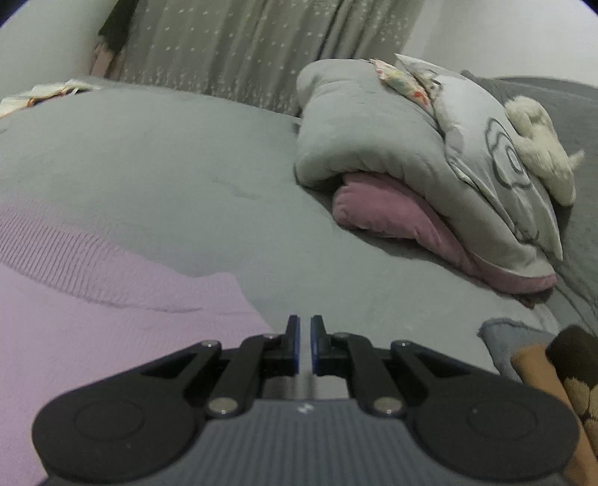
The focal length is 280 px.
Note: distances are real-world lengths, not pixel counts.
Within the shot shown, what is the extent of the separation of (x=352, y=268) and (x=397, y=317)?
0.252 feet

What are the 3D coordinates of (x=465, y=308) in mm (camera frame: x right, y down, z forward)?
(210, 66, 318)

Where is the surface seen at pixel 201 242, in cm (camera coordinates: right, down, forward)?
(-10.3, -1.6, 26.3)

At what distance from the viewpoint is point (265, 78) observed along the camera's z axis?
1831 mm

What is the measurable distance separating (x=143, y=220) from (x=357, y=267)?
24.3cm

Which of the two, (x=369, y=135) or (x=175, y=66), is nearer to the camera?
(x=369, y=135)

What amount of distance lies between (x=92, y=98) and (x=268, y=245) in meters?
0.949

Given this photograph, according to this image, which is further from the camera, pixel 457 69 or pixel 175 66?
pixel 175 66

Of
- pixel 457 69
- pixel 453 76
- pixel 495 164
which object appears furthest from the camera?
pixel 457 69

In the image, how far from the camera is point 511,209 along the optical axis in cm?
36.6

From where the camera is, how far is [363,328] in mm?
237

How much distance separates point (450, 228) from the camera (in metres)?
0.381

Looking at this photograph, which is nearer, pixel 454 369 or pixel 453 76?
pixel 454 369

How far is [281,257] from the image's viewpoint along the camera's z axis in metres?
0.285

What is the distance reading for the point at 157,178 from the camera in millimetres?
336

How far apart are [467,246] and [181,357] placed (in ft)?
1.408

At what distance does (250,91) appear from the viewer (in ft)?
6.191

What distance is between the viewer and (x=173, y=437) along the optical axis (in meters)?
0.042

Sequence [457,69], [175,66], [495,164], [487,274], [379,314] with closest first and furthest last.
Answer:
[379,314] → [495,164] → [487,274] → [457,69] → [175,66]

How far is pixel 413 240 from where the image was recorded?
0.429m

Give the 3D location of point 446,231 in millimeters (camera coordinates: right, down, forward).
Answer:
(212, -41, 377)

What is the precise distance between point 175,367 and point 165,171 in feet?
1.201

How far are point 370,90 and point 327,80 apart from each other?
120 millimetres
